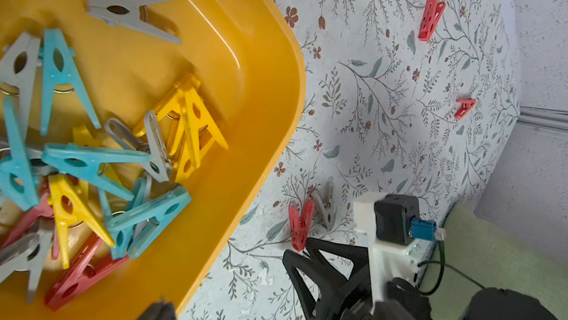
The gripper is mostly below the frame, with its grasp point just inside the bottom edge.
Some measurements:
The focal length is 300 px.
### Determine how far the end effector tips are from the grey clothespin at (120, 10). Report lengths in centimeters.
Approx. 18.0 centimetres.

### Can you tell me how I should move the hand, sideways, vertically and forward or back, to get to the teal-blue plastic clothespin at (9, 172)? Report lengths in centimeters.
13.9 centimetres left, then 0.7 centimetres up, then 7.1 centimetres forward.

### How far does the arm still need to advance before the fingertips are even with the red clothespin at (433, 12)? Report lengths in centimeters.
Approx. 36.3 centimetres.

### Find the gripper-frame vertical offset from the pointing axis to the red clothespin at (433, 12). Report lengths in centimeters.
5.7 centimetres up.

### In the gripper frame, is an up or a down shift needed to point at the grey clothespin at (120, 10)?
Up.

